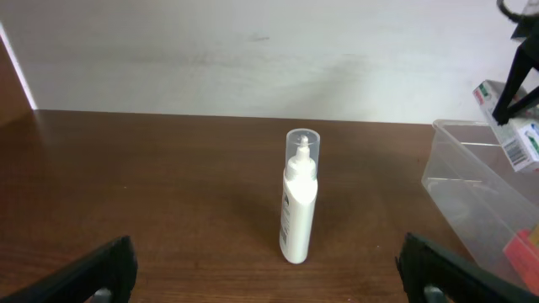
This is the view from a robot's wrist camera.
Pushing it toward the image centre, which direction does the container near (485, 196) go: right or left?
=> Left
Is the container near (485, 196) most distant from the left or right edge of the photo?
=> Left
